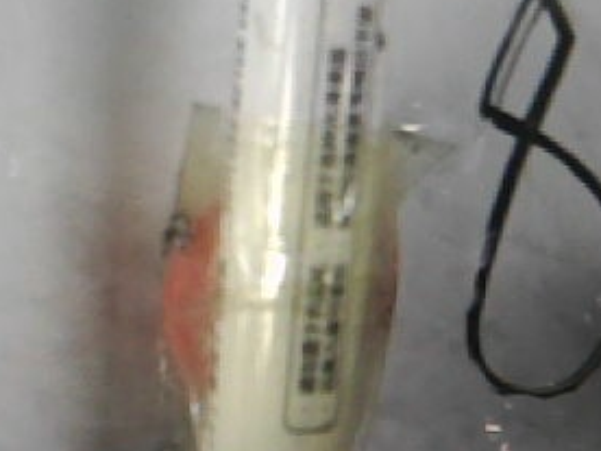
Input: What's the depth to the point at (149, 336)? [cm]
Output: I'd estimate 13.2 cm.
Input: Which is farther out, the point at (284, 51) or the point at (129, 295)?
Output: The point at (129, 295) is more distant.
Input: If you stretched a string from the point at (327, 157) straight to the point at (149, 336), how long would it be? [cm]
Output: Somewhere around 5.0 cm.
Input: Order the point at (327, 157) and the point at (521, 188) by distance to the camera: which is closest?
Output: Going with the point at (327, 157).
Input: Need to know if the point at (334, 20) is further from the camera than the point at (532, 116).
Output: No.
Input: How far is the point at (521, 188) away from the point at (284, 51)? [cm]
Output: About 9.3 cm, straight-line.
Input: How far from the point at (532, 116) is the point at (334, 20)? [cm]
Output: Estimated: 9.1 cm.
